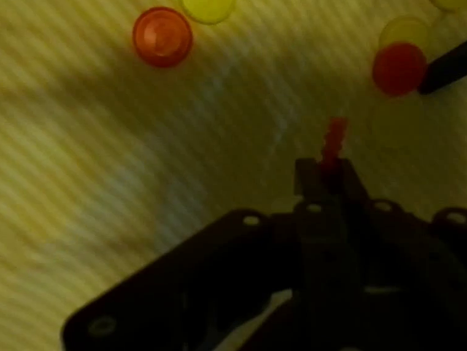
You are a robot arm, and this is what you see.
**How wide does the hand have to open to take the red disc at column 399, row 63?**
Around 3.5 cm, I'd say.

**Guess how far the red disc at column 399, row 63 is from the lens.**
I'd say 27.4 cm.

